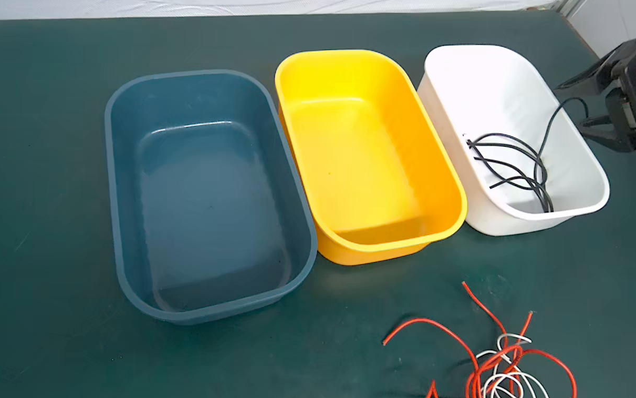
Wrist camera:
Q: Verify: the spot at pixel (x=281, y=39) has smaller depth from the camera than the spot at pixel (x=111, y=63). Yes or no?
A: No.
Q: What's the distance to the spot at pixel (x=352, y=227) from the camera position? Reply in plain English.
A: The spot at pixel (x=352, y=227) is at a depth of 0.395 metres.
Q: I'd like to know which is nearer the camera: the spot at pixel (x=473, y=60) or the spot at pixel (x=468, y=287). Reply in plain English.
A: Checking the spot at pixel (x=473, y=60) against the spot at pixel (x=468, y=287), the one with less depth is the spot at pixel (x=468, y=287).
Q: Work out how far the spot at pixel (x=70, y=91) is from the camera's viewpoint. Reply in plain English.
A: From the lens, the spot at pixel (x=70, y=91) is about 0.418 metres away.
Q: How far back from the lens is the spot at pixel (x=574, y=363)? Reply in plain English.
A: The spot at pixel (x=574, y=363) lies at roughly 0.371 metres from the camera.
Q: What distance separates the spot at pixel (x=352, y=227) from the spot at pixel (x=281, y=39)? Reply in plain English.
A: Going straight from the spot at pixel (x=352, y=227) to the spot at pixel (x=281, y=39) covers 0.303 metres.
